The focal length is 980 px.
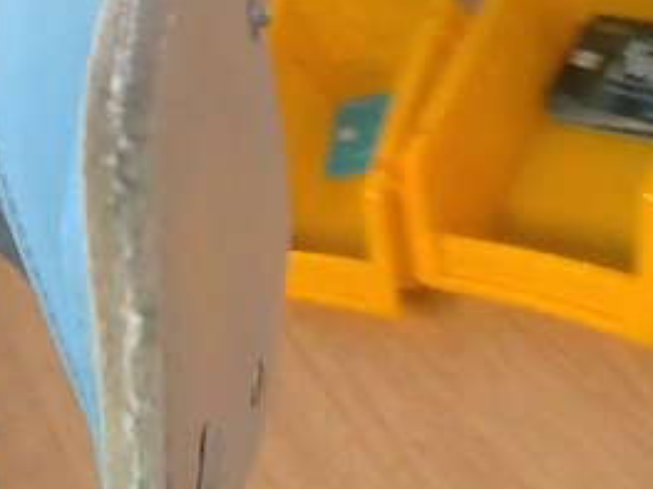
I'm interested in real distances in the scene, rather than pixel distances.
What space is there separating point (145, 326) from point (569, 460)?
15.57 inches

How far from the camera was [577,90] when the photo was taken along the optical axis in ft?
1.669

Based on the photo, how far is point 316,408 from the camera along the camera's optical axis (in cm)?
51.7

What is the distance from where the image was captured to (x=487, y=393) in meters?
0.475

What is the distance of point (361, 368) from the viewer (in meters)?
0.515

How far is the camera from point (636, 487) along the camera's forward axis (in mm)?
423

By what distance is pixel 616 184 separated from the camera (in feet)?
1.610

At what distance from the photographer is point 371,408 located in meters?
0.501

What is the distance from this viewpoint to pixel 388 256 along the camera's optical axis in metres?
0.473

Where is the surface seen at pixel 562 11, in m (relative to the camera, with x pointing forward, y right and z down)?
(0.517, 0.118, -0.119)

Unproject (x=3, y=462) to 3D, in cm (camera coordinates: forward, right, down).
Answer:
(61.3, -20.8, 14.2)

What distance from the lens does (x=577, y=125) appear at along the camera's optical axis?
51.2cm

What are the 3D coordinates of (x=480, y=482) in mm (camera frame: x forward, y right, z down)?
(456, 66, 106)

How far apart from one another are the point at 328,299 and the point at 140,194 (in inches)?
17.16

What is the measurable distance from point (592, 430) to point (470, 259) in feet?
0.292
